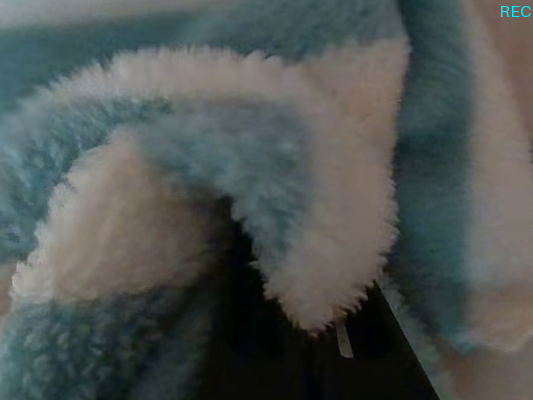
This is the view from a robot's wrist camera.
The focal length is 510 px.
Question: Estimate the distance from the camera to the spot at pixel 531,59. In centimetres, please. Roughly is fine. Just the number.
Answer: 13

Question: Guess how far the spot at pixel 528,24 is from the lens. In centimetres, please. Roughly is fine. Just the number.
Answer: 13

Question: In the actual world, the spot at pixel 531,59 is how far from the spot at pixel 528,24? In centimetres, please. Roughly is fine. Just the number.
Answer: 1

